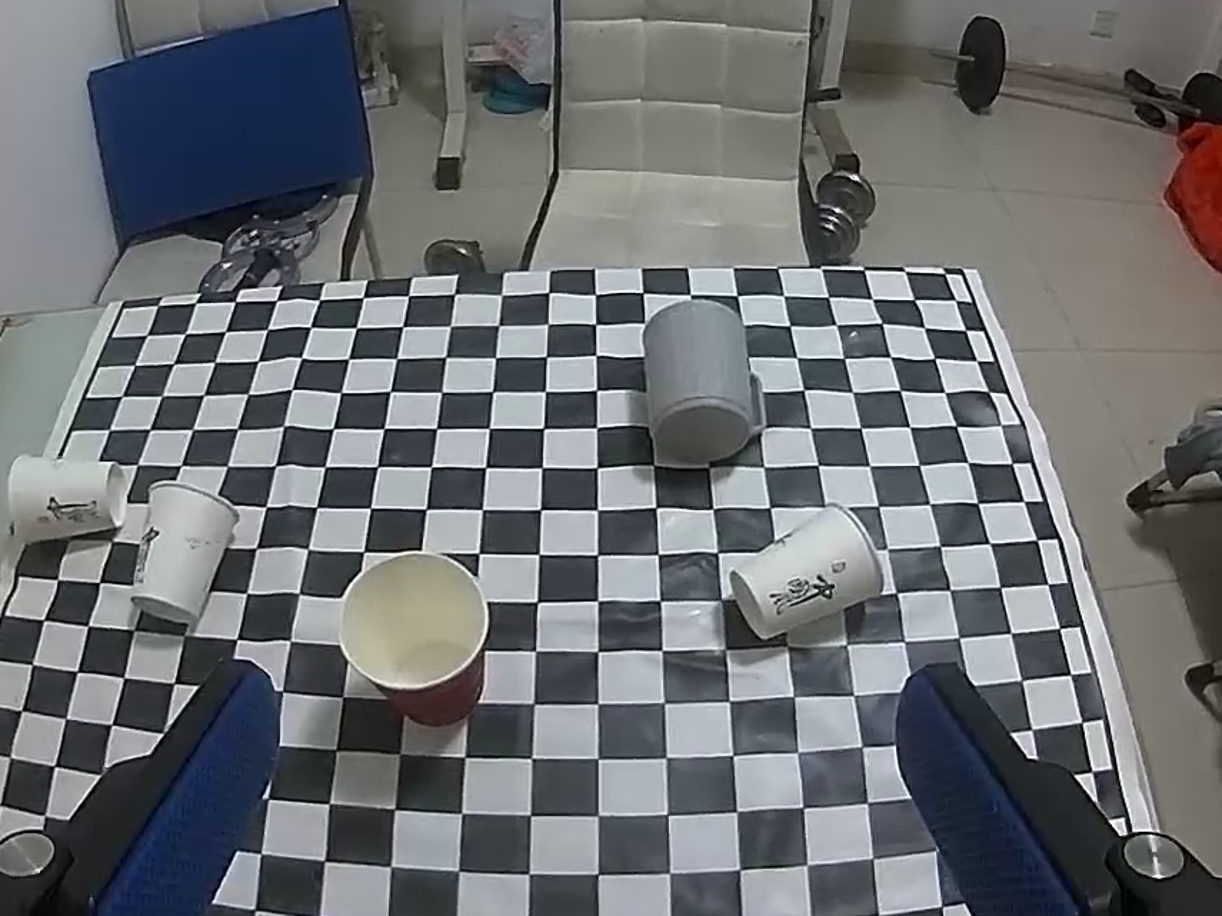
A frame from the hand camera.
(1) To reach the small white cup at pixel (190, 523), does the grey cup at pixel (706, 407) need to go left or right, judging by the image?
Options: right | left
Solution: left
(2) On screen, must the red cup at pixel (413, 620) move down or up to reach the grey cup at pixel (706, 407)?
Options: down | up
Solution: up
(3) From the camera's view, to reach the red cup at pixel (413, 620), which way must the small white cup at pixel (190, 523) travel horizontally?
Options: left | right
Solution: right
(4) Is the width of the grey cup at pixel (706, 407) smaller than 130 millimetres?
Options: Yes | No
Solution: Yes
